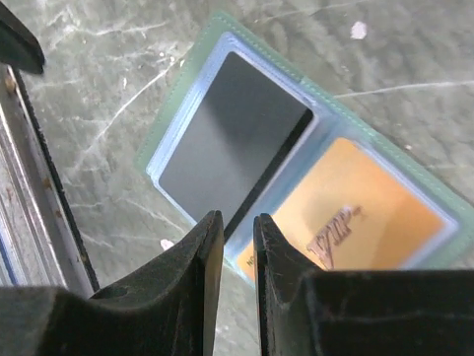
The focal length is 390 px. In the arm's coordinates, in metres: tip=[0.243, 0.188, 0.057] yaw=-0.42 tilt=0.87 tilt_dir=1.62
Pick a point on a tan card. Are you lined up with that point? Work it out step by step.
Tan card: pixel (349, 215)
Going straight down, the gripper lands at: (292, 196)
Gap right in the image ≈ 0.029 m
Gap up in the image ≈ -0.006 m
Image right, in the arm's axes = (cos(yaw), sin(yaw)) = (cos(-0.42), sin(-0.42)) = (0.913, -0.408)
Image up, in the arm's axes = (-sin(yaw), cos(yaw)) = (0.408, 0.913)
Move = gap right × image right + gap up × image up = 0.029 × (0.913, -0.408) + (-0.006) × (0.408, 0.913) = (0.024, -0.017) m
Target = tip + move = (0.243, 0.188) + (0.024, -0.017) = (0.267, 0.171) m
Length of the move = √(0.024² + (-0.017)²) = 0.029 m
Lined up (within 0.02 m)? 0.029 ≥ 0.02, so no
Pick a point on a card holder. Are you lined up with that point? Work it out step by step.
Card holder: pixel (248, 140)
Going straight down, the gripper lands at: (292, 196)
Gap right in the image ≈ -0.025 m
Gap up in the image ≈ 0.027 m
Image right, in the arm's axes = (cos(yaw), sin(yaw)) = (cos(-0.42), sin(-0.42)) = (0.913, -0.408)
Image up, in the arm's axes = (-sin(yaw), cos(yaw)) = (0.408, 0.913)
Move = gap right × image right + gap up × image up = -0.025 × (0.913, -0.408) + 0.027 × (0.408, 0.913) = (-0.012, 0.035) m
Target = tip + move = (0.243, 0.188) + (-0.012, 0.035) = (0.231, 0.223) m
Length of the move = √((-0.012)² + 0.035²) = 0.037 m
Lined up (within 0.02 m)? 0.037 ≥ 0.02, so no
